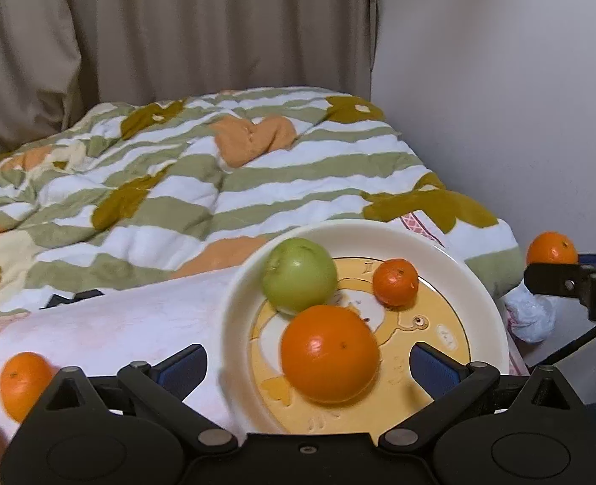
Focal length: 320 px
The segment joining the surface at (x=342, y=116) and the surface at (x=158, y=152) has a length of 52.0 cm.
Checking the surface at (x=158, y=152) against the surface at (x=238, y=306), the farther from the camera turns out to be the surface at (x=158, y=152).
The estimated depth of the surface at (x=342, y=116) from the camera is 87.3 cm.
